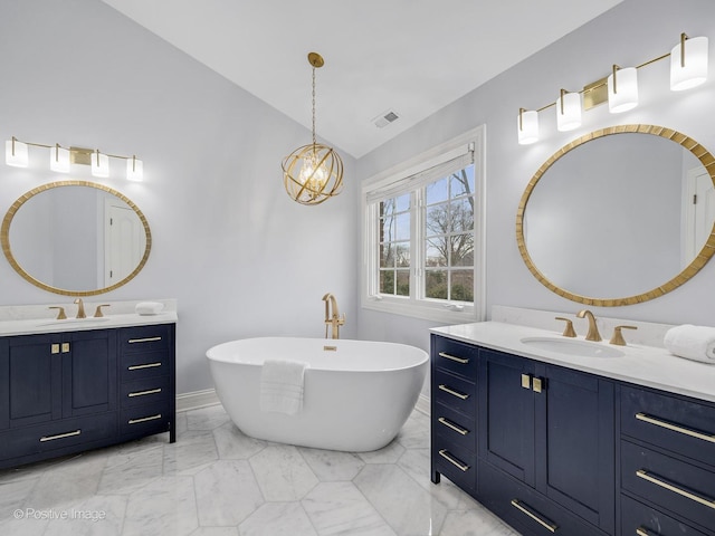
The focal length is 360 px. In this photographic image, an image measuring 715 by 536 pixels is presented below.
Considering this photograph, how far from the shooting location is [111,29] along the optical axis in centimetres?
276

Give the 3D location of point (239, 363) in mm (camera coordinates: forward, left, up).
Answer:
(2375, 786, -637)

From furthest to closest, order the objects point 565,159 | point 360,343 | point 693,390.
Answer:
point 360,343 > point 565,159 > point 693,390

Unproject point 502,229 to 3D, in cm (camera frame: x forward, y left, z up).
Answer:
(232, -94, 25)

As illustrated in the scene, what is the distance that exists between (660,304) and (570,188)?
0.71 m

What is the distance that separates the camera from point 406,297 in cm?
328

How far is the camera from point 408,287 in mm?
3309

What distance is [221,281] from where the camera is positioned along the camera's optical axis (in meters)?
3.19

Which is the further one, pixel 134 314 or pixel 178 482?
pixel 134 314

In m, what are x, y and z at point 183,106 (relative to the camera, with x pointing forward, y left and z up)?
(3.03, 1.48, 1.37)

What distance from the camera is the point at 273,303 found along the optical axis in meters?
3.44

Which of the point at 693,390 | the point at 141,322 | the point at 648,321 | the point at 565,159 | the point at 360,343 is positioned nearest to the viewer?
the point at 693,390

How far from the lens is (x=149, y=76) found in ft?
9.51

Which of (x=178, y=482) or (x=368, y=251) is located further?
(x=368, y=251)

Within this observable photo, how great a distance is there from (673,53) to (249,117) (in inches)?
118

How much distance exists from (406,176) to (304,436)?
86.7 inches

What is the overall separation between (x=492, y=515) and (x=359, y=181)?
10.1 ft

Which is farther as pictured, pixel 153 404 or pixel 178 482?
pixel 153 404

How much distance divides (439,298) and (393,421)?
3.56 ft

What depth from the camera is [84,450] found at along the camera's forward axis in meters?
2.24

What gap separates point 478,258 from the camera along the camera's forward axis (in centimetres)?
247

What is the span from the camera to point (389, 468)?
215 cm

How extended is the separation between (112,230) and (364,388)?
88.9 inches
